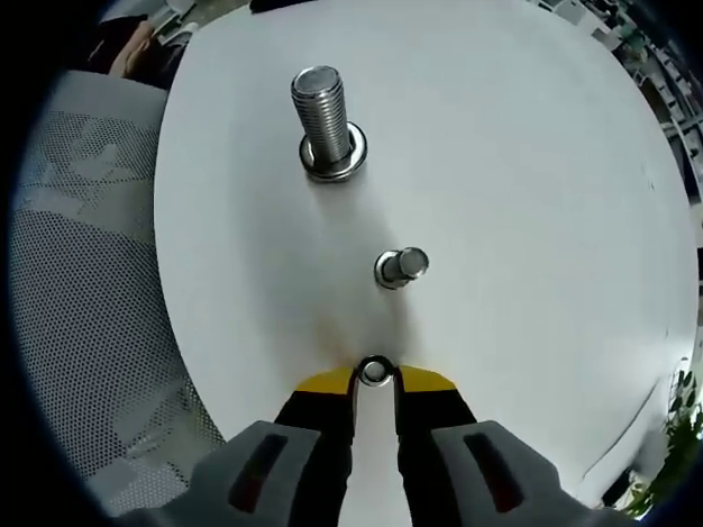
- Depth of the white table located at [531, 164] from the viewer?
- 0.124 meters.
- Depth of the small threaded stud located at [401, 265] from the viewer?
- 0.065 meters.
- Depth of the point at [242, 300] from the viewer?
- 0.130 meters.
- Depth of the larger threaded stud located at [326, 121] from the viewer?
- 0.083 meters.
- Depth of the washer located at [374, 371] from the viewer?
- 0.120 meters.
